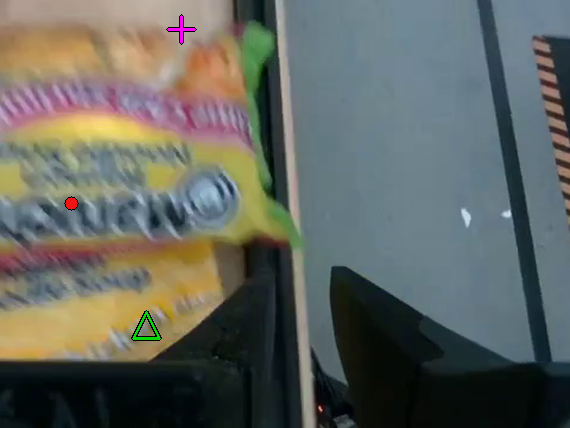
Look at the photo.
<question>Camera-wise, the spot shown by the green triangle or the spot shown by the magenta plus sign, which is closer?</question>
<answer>The spot shown by the green triangle</answer>
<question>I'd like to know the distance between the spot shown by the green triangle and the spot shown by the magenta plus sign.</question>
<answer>15.2 centimeters</answer>
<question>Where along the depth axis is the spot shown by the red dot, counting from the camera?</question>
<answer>13.9 centimeters</answer>
